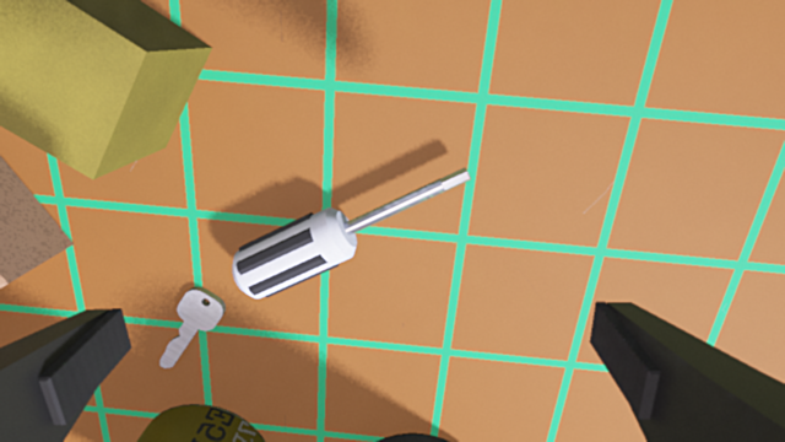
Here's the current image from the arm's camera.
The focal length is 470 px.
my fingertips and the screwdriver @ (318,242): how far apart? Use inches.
Roughly 2.7 inches.
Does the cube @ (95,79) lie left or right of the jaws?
Pretty sure it's left.
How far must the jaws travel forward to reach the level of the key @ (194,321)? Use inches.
Roughly 3.4 inches ahead of the tips.
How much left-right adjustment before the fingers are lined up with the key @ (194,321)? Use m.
Best guess: 0.081 meters to the left.
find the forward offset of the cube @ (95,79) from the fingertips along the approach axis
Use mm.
I'd say 45 millimeters.
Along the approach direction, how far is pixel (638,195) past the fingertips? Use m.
Estimated 0.081 meters.
